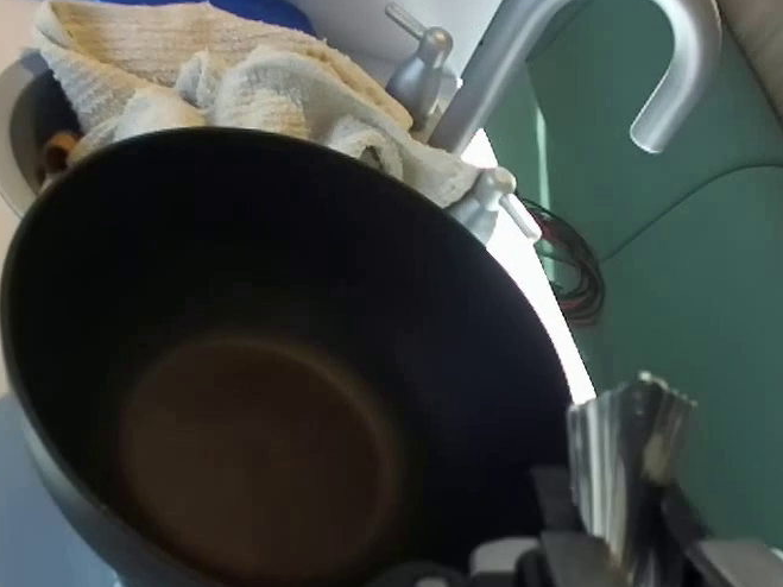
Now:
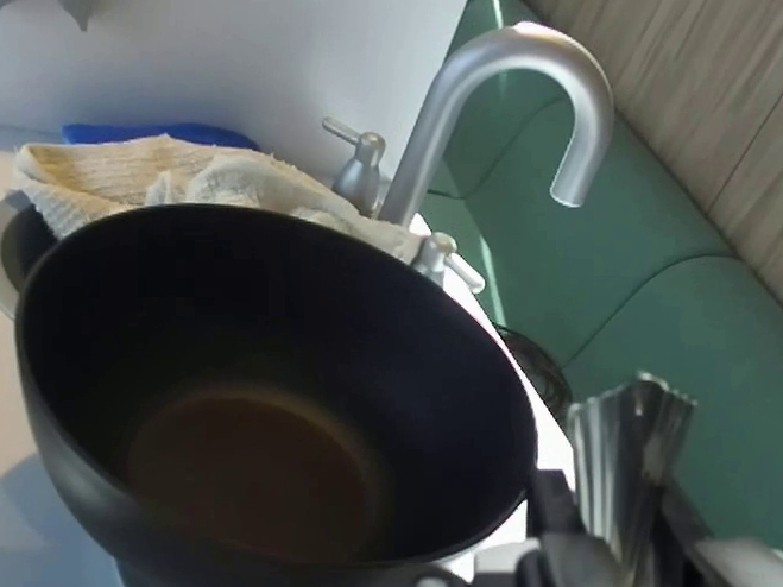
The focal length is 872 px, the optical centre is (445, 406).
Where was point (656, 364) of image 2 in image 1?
[694, 277]
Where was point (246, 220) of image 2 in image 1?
[283, 150]
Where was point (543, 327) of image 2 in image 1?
[588, 216]
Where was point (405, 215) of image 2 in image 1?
[464, 137]
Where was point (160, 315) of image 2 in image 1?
[175, 251]
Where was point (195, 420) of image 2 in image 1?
[202, 370]
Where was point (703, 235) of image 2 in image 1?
[773, 141]
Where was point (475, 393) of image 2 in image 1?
[514, 385]
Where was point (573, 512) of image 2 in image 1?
on the gripper
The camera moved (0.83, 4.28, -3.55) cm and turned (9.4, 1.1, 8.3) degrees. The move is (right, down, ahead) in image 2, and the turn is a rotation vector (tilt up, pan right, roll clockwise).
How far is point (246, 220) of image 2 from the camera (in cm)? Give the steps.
In image 1: (283, 150)
Lens distortion: small
With the camera's turn undone = (283, 150) rotated by (-9.4, -1.1, -8.3) degrees = (247, 325)
Shift in y = 325 − 220 = 105 px
Pixels from centre = 325 − 406 = -81 px
Depth = (focal length × move down − pixels from centre × move ahead) / shift = (872 × 4.28 − (-81) × (-3.55)) / 105 = (3732.16 − 287.55) / 105 = 3444.61 / 105 = 32.8 cm
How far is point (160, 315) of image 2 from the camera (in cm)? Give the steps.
In image 1: (175, 251)
Lens distortion: small
With the camera's turn undone = (175, 251) rotated by (-9.4, -1.1, -8.3) degrees = (151, 436)
Shift in y = 436 − 315 = 121 px
Pixels from centre = 436 − 406 = 30 px
Depth = (focal length × move down − pixels from centre × move ahead) / shift = (872 × 4.28 − 30 × (-3.55)) / 121 = (3732.16 − (-106.5)) / 121 = 3838.66 / 121 = 31.7 cm
